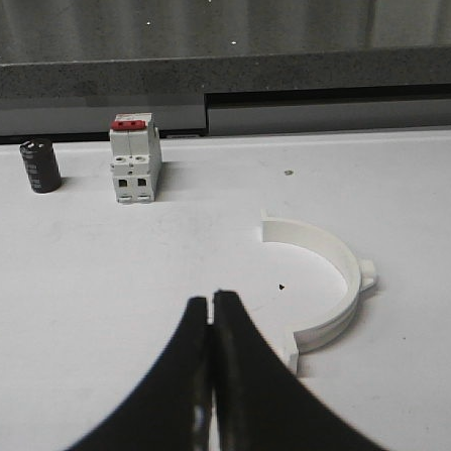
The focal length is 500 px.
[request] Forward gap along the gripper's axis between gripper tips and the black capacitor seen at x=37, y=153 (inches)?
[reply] 13.9
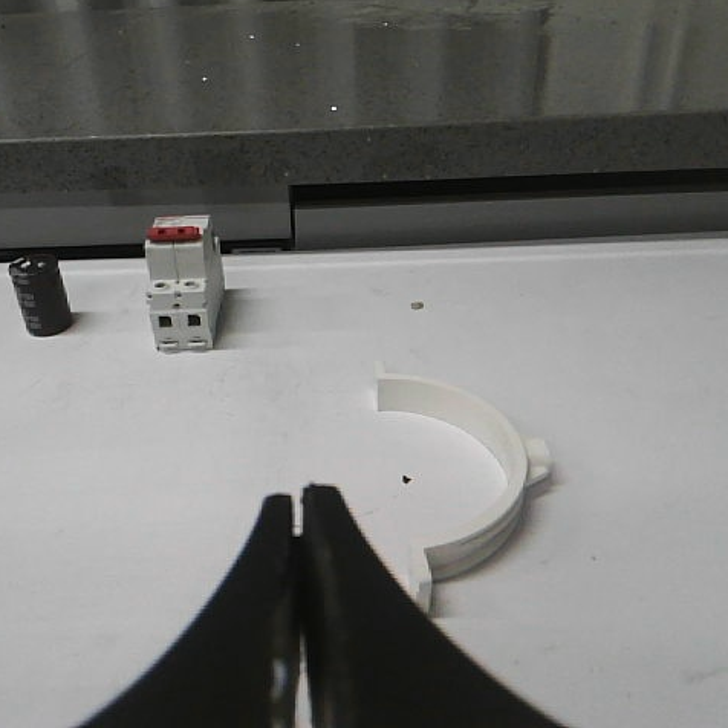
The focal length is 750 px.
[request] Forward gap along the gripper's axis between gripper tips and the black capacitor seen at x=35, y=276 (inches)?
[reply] 13.9
